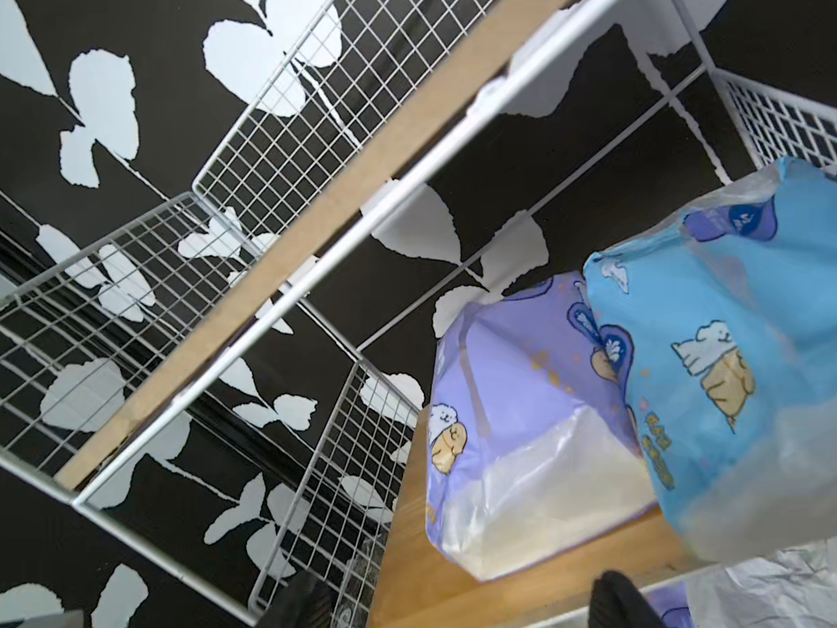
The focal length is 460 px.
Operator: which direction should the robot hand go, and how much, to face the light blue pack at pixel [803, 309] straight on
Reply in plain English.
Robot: Approximately 10.0 centimetres right and 3.2 centimetres up.
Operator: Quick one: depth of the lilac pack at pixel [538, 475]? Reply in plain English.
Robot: 17.2 centimetres, roughly.
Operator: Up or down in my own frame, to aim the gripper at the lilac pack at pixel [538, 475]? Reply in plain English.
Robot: It's down.
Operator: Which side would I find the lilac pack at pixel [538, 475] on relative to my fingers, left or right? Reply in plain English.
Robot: right
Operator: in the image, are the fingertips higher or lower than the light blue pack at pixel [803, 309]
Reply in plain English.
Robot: The fingertips are lower in the image.
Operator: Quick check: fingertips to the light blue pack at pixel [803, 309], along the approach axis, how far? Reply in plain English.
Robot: That'd be 5.9 centimetres.
